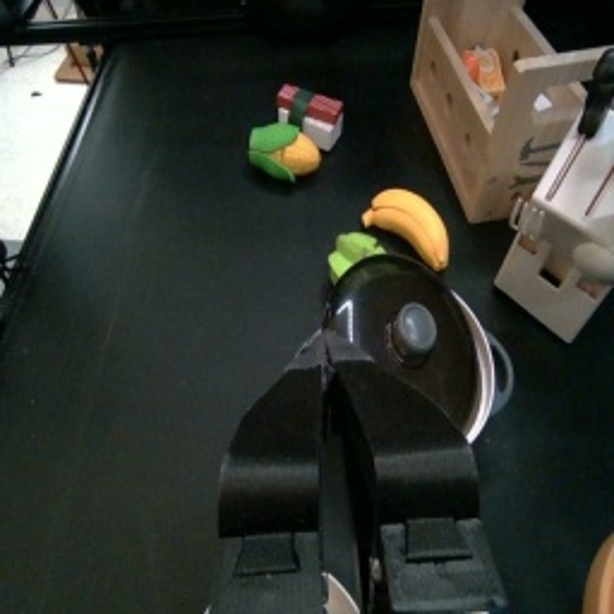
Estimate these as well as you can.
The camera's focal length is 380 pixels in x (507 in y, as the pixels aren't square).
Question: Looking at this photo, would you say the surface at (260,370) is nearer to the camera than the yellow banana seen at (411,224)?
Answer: Yes

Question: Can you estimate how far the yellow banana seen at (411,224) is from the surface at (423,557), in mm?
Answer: 312 mm

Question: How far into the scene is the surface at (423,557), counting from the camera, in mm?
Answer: 68 mm

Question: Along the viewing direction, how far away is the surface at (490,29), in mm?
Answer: 452 mm

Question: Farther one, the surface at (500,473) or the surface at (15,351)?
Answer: The surface at (15,351)

